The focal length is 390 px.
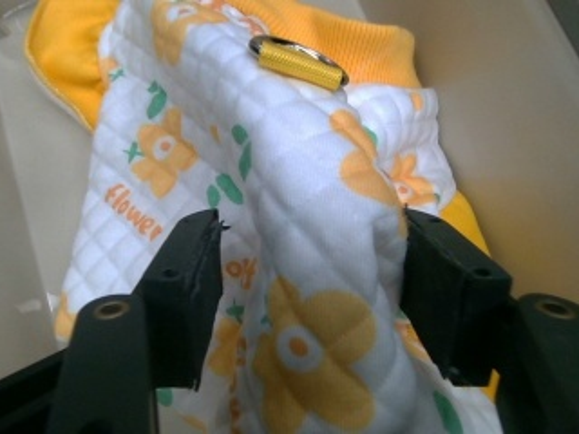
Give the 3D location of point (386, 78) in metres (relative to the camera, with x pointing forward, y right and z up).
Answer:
(0.135, 0.033, 0.047)

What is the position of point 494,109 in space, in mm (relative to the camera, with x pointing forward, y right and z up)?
(135, 69, 36)

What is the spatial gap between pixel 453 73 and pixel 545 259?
7.2cm

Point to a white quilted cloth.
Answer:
[310, 172]

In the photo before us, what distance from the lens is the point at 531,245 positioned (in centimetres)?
13.9

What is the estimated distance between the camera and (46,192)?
160 mm

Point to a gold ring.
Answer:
[299,62]

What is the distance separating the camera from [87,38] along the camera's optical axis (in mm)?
158

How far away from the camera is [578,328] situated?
0.205ft

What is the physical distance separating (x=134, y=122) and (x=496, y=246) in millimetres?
144

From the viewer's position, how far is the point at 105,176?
5.49 inches

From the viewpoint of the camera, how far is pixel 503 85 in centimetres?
12.9

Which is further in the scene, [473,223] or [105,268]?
[473,223]

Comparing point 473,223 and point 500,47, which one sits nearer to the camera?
point 500,47

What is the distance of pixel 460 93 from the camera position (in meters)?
0.146

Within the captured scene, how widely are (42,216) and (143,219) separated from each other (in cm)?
6.2

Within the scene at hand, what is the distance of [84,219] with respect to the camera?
0.138 m

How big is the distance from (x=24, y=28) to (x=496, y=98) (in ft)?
0.654

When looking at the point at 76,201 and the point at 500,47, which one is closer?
the point at 500,47
